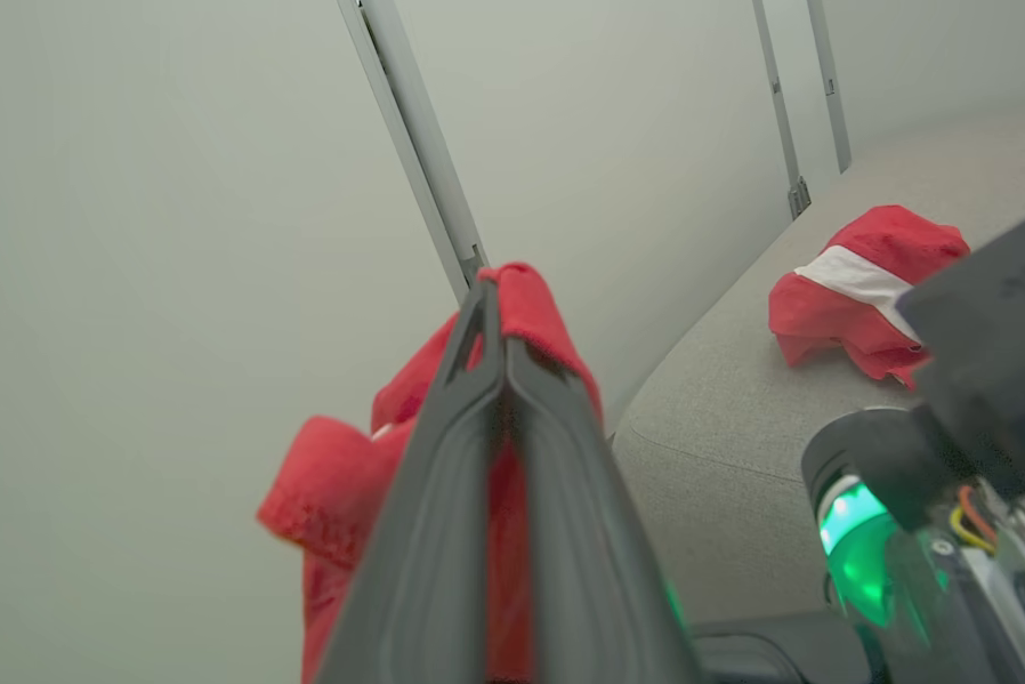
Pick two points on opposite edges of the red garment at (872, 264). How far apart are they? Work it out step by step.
Real size ≈ 12.3 cm
Endpoints: (841, 345), (895, 206)
Size in pixels = √((895 - 841)² + (345 - 206)²) = 149 px
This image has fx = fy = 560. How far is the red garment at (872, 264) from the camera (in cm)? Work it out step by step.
Depth = focal length · real size / size in pixels = 560 · 12.3 / 149 = 46.2 cm
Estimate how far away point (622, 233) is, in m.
1.022
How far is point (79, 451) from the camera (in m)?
0.468
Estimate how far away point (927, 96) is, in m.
1.192
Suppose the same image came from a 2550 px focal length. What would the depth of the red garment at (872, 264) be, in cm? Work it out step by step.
Depth = focal length · real size / size in pixels = 2550 · 12.3 / 149 = 210.5 cm
